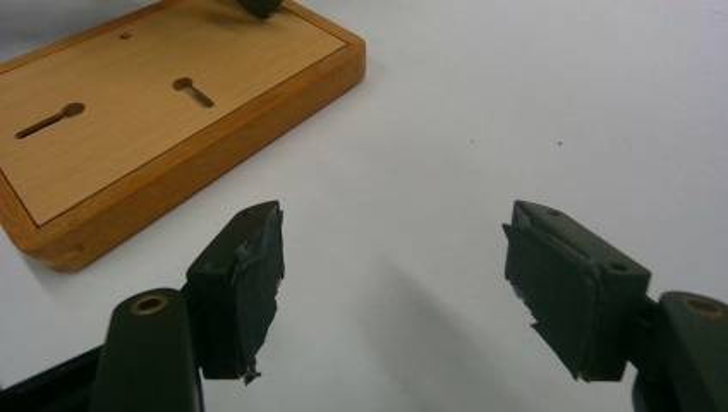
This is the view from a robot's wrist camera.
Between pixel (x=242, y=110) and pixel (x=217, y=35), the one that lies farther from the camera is pixel (x=217, y=35).
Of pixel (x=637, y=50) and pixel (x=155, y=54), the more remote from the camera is pixel (x=637, y=50).
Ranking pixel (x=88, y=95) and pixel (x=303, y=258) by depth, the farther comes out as pixel (x=88, y=95).
